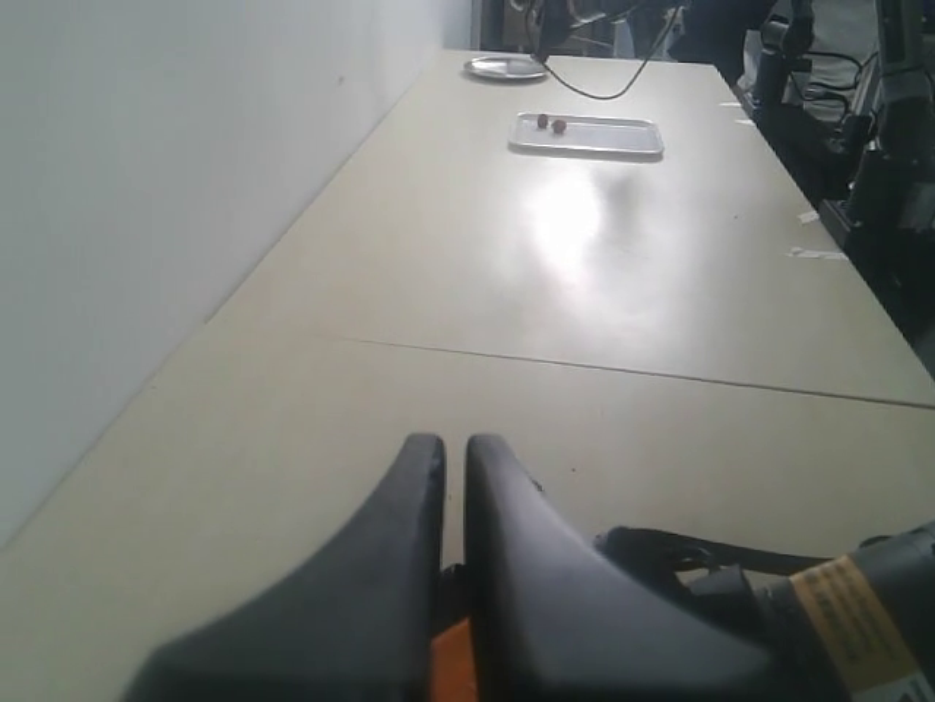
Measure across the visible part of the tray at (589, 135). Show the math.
Real span ≈ 24.4 cm
Edges: (512, 130), (662, 140)
Span in pixels = sqrt((662 - 512)^2 + (140 - 130)^2) = 150 px
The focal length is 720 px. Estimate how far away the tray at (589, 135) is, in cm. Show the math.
Distance = focal length * real span / span in pixels = 720 * 24.4 / 150 = 117.1 cm
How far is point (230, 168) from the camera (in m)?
0.697
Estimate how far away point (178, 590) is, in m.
0.449
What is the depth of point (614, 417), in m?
0.590
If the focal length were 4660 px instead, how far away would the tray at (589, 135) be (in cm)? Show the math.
Distance = focal length * real span / span in pixels = 4660 * 24.4 / 150 = 758.0 cm
